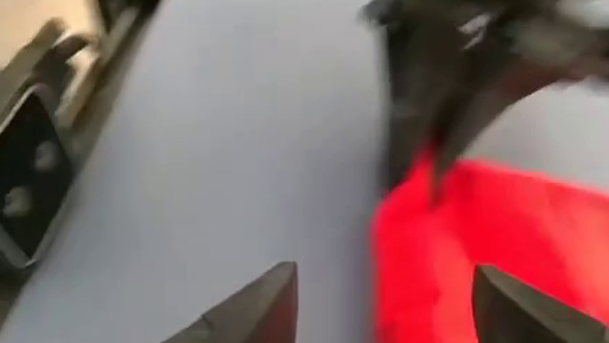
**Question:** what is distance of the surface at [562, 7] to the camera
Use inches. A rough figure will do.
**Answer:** 6 in.

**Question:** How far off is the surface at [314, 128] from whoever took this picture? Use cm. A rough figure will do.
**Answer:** 21 cm.

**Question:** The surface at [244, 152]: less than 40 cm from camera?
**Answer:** Yes.

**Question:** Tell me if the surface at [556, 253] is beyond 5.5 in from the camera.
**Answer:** Yes.

